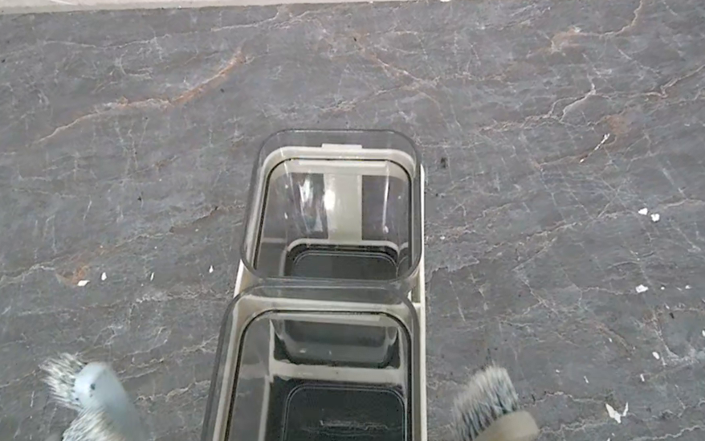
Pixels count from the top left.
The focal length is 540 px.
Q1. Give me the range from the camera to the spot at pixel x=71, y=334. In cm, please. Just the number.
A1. 32.3

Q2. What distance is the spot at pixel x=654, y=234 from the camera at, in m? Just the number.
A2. 0.353

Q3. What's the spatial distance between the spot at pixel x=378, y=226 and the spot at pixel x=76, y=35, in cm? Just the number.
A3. 35.1

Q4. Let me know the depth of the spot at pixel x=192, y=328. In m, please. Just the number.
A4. 0.324

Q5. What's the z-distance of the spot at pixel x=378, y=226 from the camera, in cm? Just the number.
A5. 32.3

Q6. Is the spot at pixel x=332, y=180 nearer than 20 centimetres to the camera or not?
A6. no

